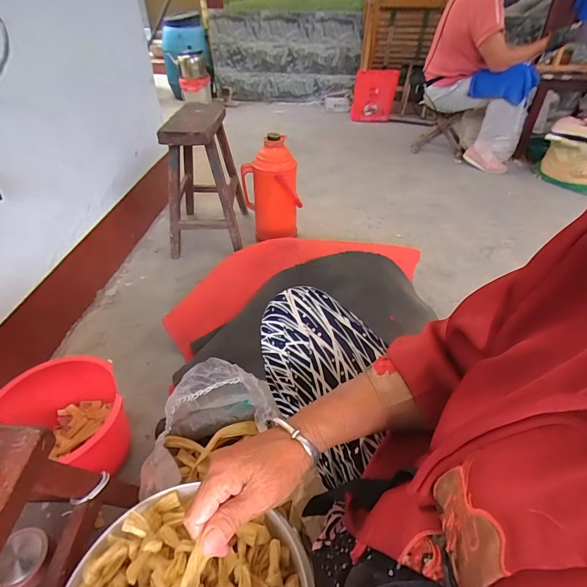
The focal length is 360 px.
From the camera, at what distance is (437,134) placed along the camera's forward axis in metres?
2.264

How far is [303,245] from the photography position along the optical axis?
978mm

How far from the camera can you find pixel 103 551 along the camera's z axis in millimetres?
399

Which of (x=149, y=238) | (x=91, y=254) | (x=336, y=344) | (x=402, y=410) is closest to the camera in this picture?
(x=402, y=410)

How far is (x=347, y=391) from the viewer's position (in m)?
0.341

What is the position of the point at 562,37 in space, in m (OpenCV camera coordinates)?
(1.382, -1.316, 1.831)

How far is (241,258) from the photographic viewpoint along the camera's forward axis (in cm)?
93.5

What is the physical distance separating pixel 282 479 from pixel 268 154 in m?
1.062

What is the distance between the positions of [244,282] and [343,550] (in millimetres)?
720

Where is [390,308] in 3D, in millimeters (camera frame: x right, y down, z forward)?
(240, 37, 888)

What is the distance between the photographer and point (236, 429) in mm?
642

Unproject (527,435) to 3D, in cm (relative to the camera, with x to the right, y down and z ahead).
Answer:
(10.1, 6.1, 15.3)

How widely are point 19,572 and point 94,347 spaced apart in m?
0.567

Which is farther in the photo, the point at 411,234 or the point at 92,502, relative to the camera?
the point at 411,234

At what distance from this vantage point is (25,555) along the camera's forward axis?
0.471 m

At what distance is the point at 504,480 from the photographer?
0.149m

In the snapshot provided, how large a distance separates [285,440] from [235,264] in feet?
2.191

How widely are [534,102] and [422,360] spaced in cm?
255.5

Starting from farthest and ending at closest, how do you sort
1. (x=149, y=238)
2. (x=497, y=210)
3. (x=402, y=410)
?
1. (x=497, y=210)
2. (x=149, y=238)
3. (x=402, y=410)

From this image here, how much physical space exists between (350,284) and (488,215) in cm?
113.0

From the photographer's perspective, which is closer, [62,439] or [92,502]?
[92,502]

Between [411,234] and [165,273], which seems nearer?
[165,273]

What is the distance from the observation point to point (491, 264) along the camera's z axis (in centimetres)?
133.5
